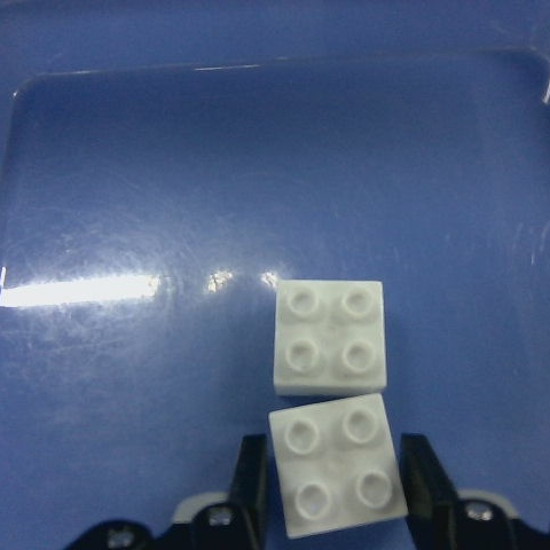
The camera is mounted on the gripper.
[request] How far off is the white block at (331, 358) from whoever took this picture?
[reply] The white block at (331, 358) sits about 150 millimeters away.
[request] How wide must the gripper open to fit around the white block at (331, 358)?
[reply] Best guess: 31 millimeters.
